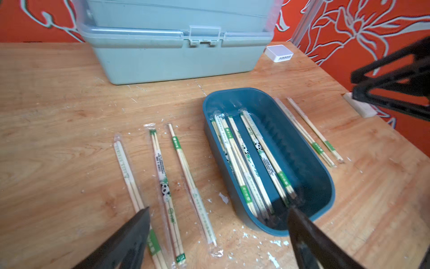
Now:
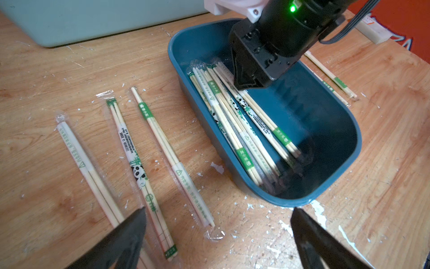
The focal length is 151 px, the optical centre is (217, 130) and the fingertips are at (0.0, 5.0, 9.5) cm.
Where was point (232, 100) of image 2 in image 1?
[244, 145]
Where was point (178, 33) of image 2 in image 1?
[212, 92]
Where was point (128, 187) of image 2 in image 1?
[155, 199]
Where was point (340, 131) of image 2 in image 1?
[322, 186]
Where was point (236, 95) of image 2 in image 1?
[245, 142]
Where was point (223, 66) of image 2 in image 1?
[238, 118]
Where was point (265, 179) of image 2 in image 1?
[259, 215]
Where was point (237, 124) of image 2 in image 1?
[243, 165]
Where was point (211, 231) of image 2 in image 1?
[213, 248]
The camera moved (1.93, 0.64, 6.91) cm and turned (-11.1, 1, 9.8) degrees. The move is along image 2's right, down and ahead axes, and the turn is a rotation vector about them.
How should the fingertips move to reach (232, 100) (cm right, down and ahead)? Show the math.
Match in image 1: (244, 145)
Lens distortion: small, but non-square pixels can throw off triangulation
Estimated depth ≈ 23.8 cm
Right of the camera ≈ 2.5 cm
Down from the camera ≈ -4.4 cm
Offset = (right, down, depth) - fingertips = (2.5, -4.4, 23.8) - (0.0, 5.0, 9.5) = (2.5, -9.4, 14.3) cm
Would closing now pinch that exact spot? no
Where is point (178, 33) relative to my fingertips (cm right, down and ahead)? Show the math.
Match in image 1: (212, 92)
Lens distortion: small
Without the rotation = (212, 92) rotated by (11.1, -1, -9.8) degrees = (199, 61)
Parallax in y = 61 - 33 = 28 px
Pixels from centre = 61 - 130 = -69 px
Depth = (focal length × move down - pixels from centre × move ahead) / parallax = (151 × 0.64 - (-69) × 6.91) / 28 = (96.64 - (-476.79)) / 28 = 573.43 / 28 = 20.5 cm
Right of the camera ≈ -5.3 cm
Down from the camera ≈ -12.4 cm
Offset = (right, down, depth) - fingertips = (-5.3, -12.4, 20.5) - (0.0, 5.0, 9.5) = (-5.3, -17.4, 11.0) cm
Would closing now pinch that exact spot? no
